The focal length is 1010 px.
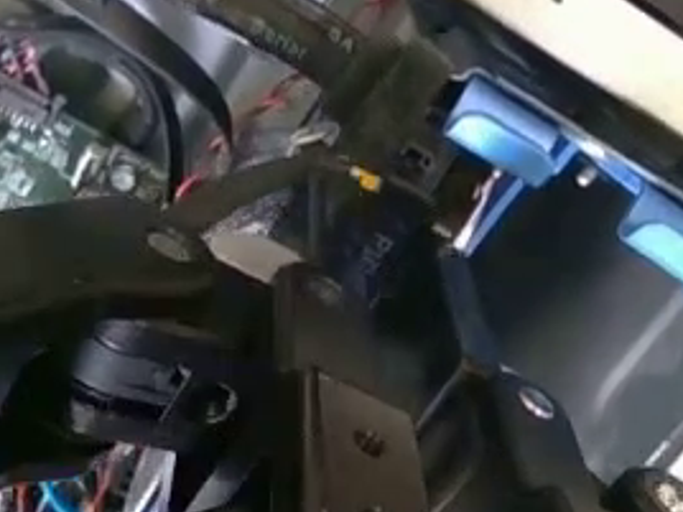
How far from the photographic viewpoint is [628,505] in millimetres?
112

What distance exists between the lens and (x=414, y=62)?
0.107 metres

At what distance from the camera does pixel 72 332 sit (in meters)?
0.099

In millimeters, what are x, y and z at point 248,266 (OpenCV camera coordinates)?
(-11, 1, 124)

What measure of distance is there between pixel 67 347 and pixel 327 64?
41 millimetres

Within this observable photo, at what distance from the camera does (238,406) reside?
108mm

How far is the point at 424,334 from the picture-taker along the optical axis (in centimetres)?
13.8

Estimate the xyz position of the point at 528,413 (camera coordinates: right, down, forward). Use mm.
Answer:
(23, 19, 122)

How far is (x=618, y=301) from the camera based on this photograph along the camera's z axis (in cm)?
21.2

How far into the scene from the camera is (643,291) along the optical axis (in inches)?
8.03

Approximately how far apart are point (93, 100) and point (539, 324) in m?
0.145

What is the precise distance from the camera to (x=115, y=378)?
104mm

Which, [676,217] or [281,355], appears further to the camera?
[676,217]

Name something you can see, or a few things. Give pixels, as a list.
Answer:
- black wire connector [360, 227]

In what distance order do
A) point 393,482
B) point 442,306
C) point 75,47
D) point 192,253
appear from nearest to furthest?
point 393,482, point 192,253, point 442,306, point 75,47

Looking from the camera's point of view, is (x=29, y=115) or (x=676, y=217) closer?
(x=676, y=217)

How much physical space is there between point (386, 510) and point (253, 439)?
0.066 feet

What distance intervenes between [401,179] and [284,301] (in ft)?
0.145
